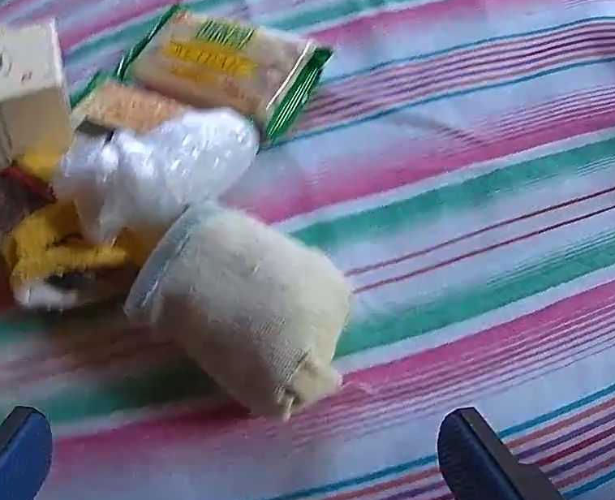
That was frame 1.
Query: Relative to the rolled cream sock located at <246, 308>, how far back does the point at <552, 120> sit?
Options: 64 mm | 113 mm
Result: 64 mm
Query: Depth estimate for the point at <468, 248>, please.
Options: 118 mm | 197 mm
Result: 197 mm
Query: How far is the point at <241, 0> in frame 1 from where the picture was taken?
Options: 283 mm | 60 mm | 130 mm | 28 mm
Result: 283 mm
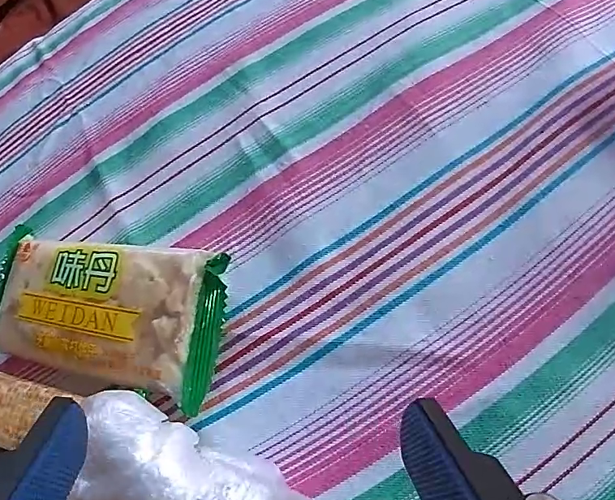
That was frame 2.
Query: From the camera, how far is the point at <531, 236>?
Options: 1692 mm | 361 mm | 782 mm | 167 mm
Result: 167 mm
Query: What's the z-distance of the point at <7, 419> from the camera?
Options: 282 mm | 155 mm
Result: 155 mm
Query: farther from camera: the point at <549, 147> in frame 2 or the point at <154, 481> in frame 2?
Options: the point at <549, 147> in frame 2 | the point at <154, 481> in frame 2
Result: the point at <549, 147> in frame 2
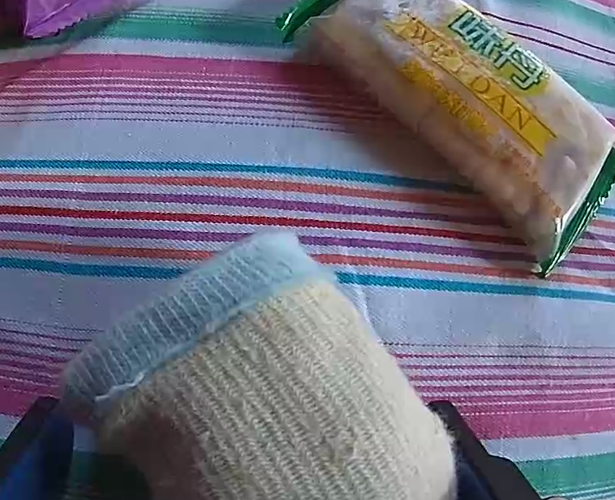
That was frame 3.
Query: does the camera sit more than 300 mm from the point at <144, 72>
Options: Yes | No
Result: No
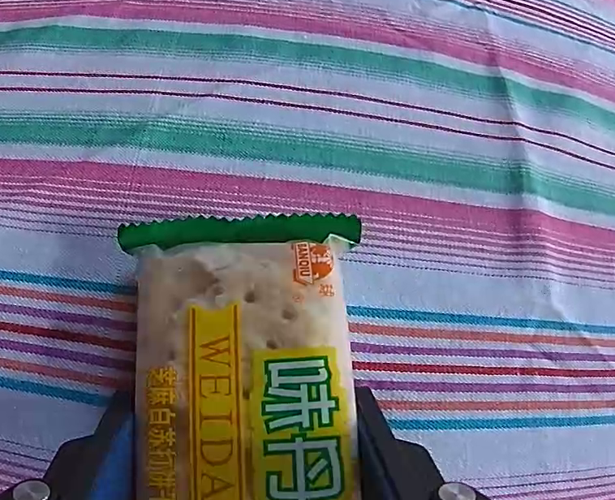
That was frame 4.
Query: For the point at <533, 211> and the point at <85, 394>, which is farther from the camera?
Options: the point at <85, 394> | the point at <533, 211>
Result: the point at <533, 211>
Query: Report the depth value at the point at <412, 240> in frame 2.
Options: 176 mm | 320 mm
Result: 176 mm
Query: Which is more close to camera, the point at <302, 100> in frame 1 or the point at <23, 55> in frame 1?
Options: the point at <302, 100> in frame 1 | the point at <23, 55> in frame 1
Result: the point at <23, 55> in frame 1
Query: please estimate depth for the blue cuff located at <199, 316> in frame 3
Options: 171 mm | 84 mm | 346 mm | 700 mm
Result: 84 mm
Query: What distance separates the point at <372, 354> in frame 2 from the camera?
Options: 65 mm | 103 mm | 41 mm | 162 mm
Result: 162 mm
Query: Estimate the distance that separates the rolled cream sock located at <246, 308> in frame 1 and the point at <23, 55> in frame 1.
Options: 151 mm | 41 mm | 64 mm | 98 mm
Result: 151 mm
